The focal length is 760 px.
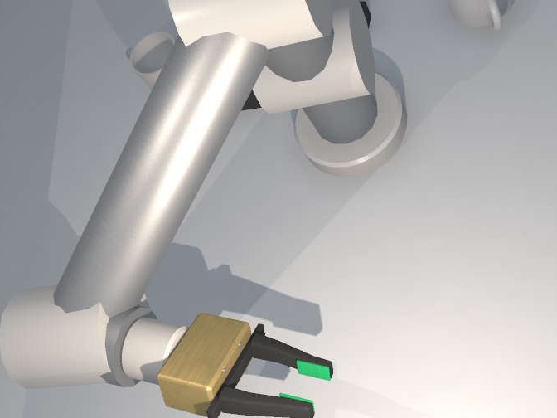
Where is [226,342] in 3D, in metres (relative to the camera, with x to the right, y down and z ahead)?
(-0.049, 0.126, 0.718)

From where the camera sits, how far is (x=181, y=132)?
0.670 m

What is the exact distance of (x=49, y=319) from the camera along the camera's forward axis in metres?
0.743

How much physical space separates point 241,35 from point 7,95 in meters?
0.701

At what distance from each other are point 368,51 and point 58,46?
0.601 metres

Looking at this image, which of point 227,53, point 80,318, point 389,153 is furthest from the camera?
point 389,153

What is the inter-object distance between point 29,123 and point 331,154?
51.8 centimetres

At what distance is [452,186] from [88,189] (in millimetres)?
509

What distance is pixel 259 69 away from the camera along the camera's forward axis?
674 mm

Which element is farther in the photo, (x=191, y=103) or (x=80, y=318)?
(x=80, y=318)

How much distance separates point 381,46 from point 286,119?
0.511ft

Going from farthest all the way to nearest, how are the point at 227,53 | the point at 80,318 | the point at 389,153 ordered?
the point at 389,153 > the point at 80,318 > the point at 227,53

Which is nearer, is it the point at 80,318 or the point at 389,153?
the point at 80,318

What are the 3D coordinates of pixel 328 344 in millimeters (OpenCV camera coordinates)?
(57, 153, 861)

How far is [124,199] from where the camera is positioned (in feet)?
2.286

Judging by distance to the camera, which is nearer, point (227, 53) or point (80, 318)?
point (227, 53)

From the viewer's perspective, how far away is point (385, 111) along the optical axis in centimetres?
91.2

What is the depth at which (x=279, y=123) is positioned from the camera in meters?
1.004

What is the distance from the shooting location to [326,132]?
895mm

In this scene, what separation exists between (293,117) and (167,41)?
0.662ft

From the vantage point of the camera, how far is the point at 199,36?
645mm

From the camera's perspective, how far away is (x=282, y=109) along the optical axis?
2.715 ft

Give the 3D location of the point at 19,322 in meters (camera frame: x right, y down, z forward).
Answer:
(-0.255, 0.111, 0.755)
